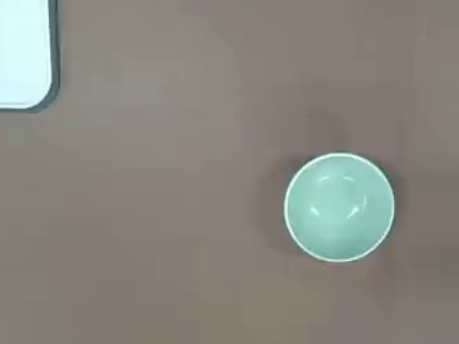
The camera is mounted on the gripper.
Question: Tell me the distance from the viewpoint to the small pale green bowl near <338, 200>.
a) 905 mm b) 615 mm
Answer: b) 615 mm

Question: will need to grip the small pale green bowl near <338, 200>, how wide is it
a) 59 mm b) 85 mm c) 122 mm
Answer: c) 122 mm

